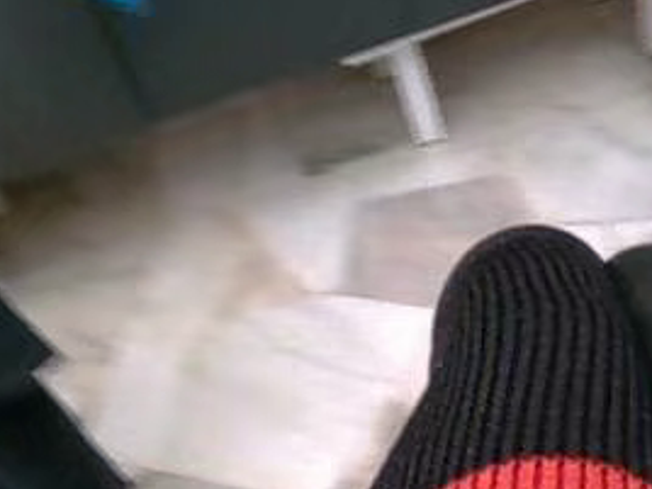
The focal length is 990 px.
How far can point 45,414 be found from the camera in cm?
75.3

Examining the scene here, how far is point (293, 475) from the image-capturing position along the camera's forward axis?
107.9 centimetres

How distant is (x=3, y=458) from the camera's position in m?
0.732

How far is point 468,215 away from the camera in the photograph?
1333mm

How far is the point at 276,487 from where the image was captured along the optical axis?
1.072 m

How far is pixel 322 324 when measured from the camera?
4.115 feet
